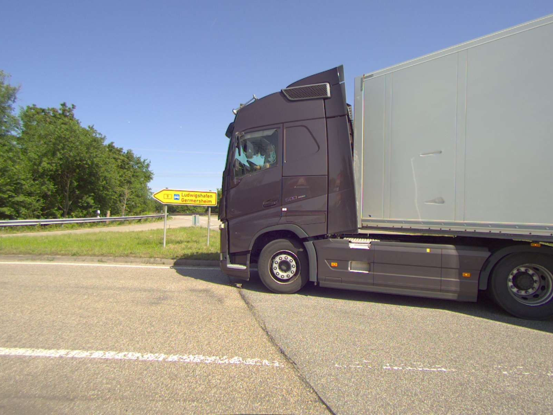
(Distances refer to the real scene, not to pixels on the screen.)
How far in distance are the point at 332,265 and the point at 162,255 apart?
207 inches

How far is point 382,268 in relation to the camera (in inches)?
232

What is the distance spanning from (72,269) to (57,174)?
30.0 meters

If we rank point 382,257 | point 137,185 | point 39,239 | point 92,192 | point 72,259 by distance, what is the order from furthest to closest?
1. point 137,185
2. point 92,192
3. point 39,239
4. point 72,259
5. point 382,257

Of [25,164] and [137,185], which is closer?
[25,164]

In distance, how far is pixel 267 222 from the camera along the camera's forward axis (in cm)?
632

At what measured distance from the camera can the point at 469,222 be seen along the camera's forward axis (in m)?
5.40

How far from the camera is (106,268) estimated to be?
7779 mm

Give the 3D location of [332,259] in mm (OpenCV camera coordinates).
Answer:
(965, 862, 5960)

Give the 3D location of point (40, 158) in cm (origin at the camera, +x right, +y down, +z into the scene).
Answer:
(-1996, -400, 2787)

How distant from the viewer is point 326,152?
613cm

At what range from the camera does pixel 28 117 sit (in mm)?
36165

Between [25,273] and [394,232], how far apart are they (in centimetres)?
805

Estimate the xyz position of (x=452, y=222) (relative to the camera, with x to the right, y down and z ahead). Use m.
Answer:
(2.82, 0.23, 5.59)

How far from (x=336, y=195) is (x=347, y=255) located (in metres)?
1.02

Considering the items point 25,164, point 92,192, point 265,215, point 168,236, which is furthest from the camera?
point 92,192

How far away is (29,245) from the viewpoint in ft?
32.5

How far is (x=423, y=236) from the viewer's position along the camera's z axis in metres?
7.52

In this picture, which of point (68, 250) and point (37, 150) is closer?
point (68, 250)

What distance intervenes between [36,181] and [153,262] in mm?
28410

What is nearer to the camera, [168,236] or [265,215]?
[265,215]

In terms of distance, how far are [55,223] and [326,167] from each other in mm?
23420

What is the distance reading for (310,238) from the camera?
6.87 metres
